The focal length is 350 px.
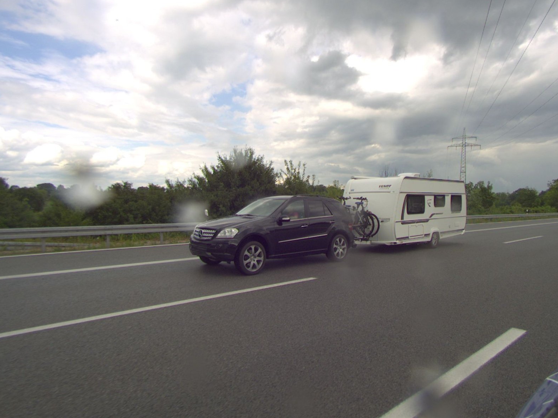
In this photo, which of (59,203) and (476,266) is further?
(59,203)

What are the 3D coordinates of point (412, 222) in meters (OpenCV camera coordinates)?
(4.44, 0.43, 11.67)

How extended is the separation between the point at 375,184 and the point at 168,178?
50.8 ft

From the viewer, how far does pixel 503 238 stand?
16.5 m

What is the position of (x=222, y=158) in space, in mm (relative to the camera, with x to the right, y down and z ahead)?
(-4001, -3480, 24891)

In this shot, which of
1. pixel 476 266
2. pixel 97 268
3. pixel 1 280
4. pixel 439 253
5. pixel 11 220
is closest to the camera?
pixel 1 280

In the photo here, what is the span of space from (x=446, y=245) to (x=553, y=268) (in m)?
4.87

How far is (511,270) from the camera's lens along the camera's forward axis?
8.21 metres

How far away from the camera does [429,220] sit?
12.4m

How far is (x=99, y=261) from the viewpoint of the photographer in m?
8.91

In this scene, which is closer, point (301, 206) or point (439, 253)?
point (301, 206)

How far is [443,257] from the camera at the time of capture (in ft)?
33.2

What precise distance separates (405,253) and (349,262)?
9.30ft

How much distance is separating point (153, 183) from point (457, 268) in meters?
18.5

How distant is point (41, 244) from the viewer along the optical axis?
13948mm

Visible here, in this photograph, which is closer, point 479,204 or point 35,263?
point 35,263

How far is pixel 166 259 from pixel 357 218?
6270 mm

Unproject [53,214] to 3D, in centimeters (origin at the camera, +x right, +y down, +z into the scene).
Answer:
(-1159, 27, 1791)

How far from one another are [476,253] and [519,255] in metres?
1.16

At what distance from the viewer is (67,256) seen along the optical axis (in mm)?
9921

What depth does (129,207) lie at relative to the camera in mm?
19170

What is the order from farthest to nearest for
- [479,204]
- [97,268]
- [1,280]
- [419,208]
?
1. [479,204]
2. [419,208]
3. [97,268]
4. [1,280]

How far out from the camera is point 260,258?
766 centimetres
